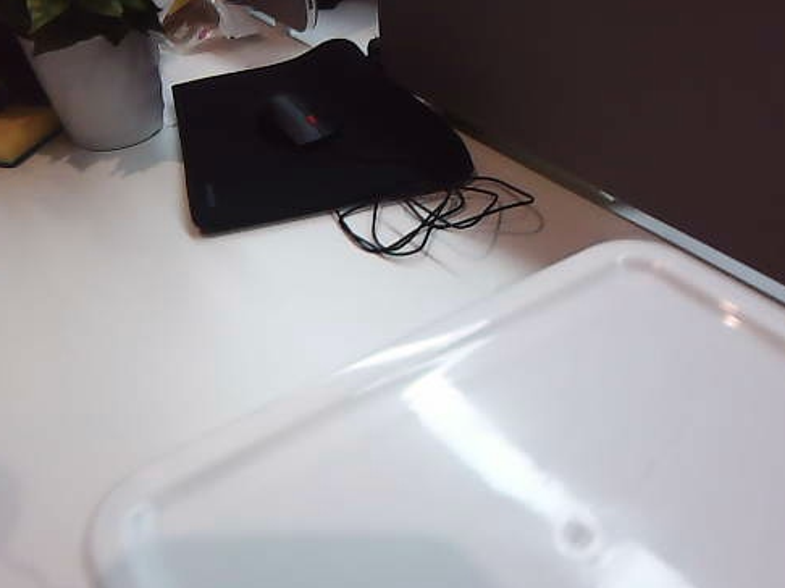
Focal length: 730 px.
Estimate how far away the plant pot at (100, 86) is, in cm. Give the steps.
Real size ≈ 12.4 cm
Opposite edges: (49, 96), (160, 87)
Apparent size = √((160 - 49)² + (96 - 87)²) = 111 px
Distance from the camera = focal length · real size / apparent size = 730 · 12.4 / 111 = 81.5 cm
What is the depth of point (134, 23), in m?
0.757
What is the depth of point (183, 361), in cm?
57.4
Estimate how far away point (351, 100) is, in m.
0.839
